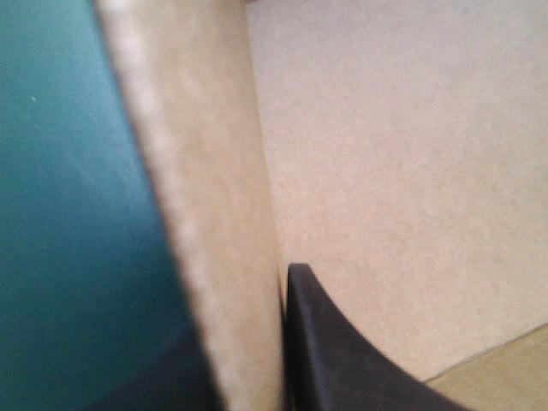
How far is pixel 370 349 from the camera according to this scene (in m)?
0.076

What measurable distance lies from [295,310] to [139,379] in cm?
3.8

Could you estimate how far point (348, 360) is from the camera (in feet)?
0.238

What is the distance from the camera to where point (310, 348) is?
0.251ft

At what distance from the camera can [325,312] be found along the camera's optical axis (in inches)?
3.53

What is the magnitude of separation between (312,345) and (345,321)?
0.040 feet

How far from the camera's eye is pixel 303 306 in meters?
0.091

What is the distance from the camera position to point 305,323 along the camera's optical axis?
0.085 m

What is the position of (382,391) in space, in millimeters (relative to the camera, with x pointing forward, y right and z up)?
(62, 16, -30)

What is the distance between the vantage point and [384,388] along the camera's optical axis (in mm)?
64

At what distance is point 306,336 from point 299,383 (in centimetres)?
1.3

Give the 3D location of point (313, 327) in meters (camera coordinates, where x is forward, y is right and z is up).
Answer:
(0.084, 0.009, -0.028)

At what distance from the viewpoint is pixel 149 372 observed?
0.068 meters

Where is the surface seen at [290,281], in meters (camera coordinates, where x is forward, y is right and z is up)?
(0.105, 0.005, -0.024)

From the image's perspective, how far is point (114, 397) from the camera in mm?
60
